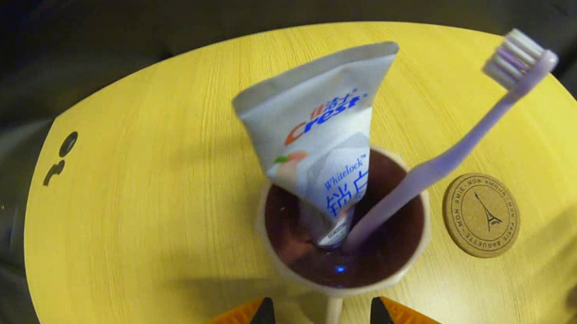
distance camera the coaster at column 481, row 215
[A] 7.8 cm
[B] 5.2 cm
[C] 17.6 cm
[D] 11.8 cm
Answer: C
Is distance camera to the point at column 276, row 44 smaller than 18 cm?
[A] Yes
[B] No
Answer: B
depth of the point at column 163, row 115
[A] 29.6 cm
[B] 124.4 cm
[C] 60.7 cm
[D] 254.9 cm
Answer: A
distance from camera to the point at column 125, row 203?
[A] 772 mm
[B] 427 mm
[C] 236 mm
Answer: C
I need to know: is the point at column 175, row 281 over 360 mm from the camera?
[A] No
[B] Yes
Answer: A
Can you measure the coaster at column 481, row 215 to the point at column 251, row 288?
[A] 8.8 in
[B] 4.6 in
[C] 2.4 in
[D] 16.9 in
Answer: A
